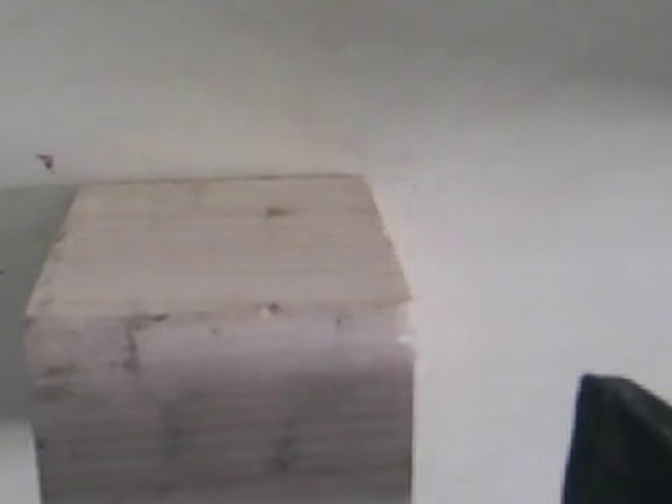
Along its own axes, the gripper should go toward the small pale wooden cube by 0.5 centimeters left and 1.0 centimeters up.
